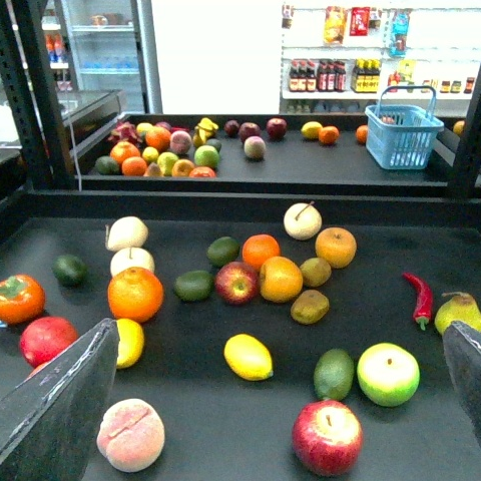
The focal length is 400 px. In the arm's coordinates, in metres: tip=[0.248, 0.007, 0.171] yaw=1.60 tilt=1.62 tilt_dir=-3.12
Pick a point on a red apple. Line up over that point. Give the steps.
Red apple: at (326, 437)
Where the gripper would land: below the image
Gap right in the image ≈ 0.075 m
Gap up in the image ≈ 0.233 m
Image right, in the arm's axes = (cos(yaw), sin(yaw)) = (cos(1.60), sin(1.60)) = (-0.029, 1.000)
Image up, in the arm's axes = (-sin(yaw), cos(yaw)) = (-1.000, -0.029)
Move = gap right * image right + gap up * image up = 0.075 * (-0.029, 1.000) + 0.233 * (-1.000, -0.029) = (-0.235, 0.068) m
New position = tip + move = (0.248, 0.007) + (-0.235, 0.068) = (0.013, 0.075) m
Distance to move = sqrt((-0.235)^2 + 0.068^2) = 0.245 m
Lined up already (within 0.02 m)? 0.245 >= 0.02, so no
